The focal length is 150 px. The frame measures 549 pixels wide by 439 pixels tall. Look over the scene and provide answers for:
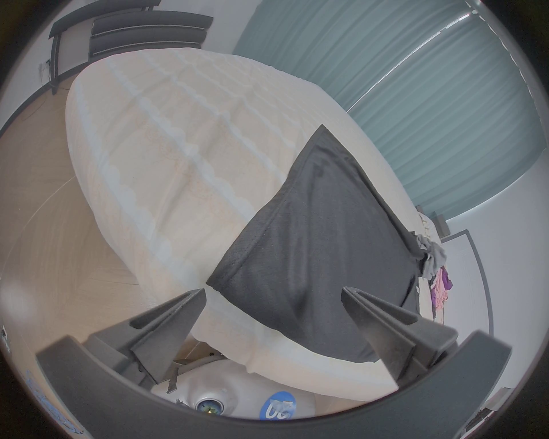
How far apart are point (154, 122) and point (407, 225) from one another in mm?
837

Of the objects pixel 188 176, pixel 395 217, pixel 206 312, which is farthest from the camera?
pixel 395 217

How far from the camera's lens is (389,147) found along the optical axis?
1165 mm

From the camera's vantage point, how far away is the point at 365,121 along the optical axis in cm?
114.9

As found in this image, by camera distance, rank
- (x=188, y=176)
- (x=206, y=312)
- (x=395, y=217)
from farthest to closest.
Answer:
1. (x=395, y=217)
2. (x=188, y=176)
3. (x=206, y=312)

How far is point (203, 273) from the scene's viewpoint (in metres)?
0.10

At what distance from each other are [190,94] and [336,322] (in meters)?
0.35

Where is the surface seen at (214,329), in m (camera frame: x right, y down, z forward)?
(-0.048, 0.088, 0.096)

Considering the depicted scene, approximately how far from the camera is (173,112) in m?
0.13

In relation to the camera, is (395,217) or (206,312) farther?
(395,217)

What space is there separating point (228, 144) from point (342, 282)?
21.6cm

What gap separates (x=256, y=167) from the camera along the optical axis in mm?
168

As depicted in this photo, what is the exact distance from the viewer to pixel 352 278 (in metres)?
0.18

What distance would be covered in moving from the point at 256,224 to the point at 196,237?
0.06 m

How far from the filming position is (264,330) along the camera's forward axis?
106mm

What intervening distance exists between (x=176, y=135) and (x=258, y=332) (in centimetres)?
20.5

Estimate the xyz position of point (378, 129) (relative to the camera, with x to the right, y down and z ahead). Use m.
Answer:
(1.026, -0.882, 1.128)

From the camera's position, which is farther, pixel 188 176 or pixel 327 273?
pixel 327 273

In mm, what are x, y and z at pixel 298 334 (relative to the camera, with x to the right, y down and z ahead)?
(22, 105, 113)

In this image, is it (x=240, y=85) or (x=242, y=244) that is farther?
(x=240, y=85)

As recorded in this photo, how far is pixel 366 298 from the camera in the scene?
0.07m

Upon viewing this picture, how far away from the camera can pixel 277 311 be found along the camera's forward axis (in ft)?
0.37

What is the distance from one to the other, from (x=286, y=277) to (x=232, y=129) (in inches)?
7.36
